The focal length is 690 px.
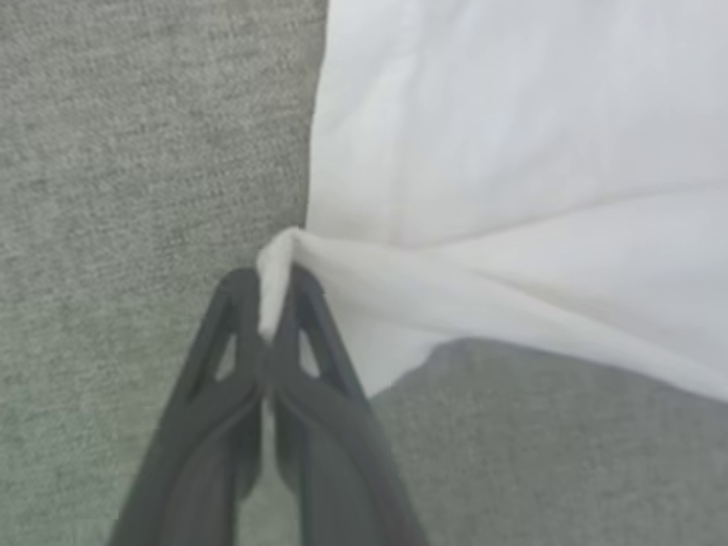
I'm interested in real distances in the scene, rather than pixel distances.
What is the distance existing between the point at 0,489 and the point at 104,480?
0.062 feet

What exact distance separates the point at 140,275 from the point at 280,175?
30mm

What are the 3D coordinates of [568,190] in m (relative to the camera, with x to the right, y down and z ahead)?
(0.035, -0.014, 0.123)

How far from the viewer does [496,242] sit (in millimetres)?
122

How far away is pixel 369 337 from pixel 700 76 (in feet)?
0.243

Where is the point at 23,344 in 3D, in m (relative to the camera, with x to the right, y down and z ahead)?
(-0.060, 0.013, 0.116)

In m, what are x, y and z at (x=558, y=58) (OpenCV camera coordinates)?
(0.033, -0.037, 0.121)

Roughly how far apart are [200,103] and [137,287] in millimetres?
34

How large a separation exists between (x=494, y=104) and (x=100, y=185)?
7.0 cm

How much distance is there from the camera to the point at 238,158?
11.8 cm

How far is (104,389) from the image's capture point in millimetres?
118

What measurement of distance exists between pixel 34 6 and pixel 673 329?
4.99 inches

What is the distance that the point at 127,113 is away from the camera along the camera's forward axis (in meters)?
0.116

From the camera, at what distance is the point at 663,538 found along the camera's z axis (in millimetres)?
132

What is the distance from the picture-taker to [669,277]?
0.407ft

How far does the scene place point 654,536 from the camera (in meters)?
0.132

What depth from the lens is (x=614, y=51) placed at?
0.122 meters

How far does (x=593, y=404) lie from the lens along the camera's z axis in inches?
5.02
